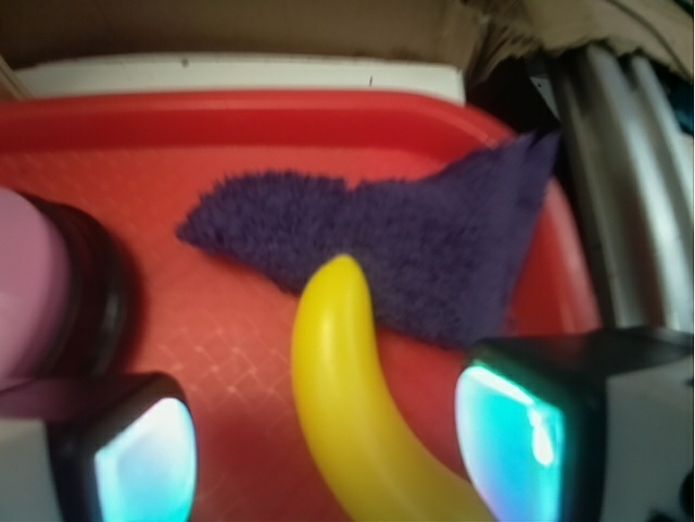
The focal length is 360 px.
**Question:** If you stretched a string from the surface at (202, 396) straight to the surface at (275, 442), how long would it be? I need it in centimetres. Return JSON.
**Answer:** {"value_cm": 2.6}

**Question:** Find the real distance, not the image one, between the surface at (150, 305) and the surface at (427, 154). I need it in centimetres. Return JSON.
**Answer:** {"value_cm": 11.6}

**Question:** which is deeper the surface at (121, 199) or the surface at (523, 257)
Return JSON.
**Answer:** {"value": "surface at (121, 199)"}

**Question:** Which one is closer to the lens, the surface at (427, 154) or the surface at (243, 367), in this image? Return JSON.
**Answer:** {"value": "surface at (243, 367)"}

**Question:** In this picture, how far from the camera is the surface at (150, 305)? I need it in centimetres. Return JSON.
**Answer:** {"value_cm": 11.8}

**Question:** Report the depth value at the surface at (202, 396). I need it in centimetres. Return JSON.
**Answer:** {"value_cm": 10.7}

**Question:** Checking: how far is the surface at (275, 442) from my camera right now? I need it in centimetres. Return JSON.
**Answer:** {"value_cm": 10.3}

